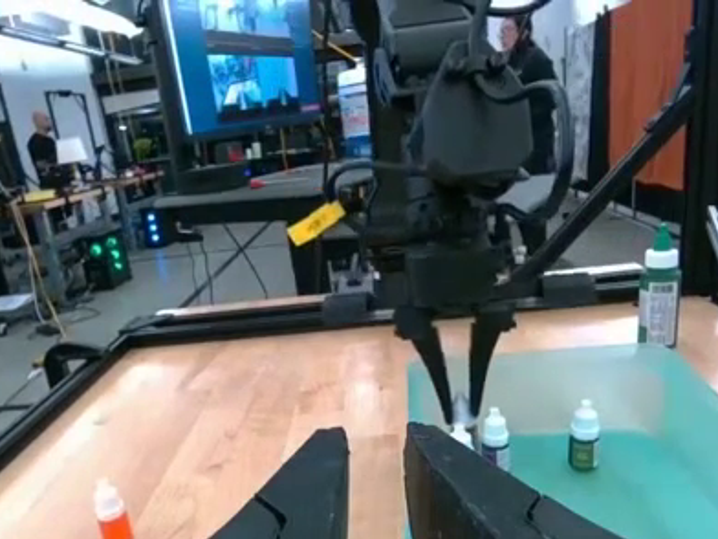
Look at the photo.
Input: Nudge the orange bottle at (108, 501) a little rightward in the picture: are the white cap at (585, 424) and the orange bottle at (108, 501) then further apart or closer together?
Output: Closer together.
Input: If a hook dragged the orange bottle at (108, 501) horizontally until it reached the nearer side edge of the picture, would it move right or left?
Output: Left.
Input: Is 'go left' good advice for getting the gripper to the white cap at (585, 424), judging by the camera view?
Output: No.
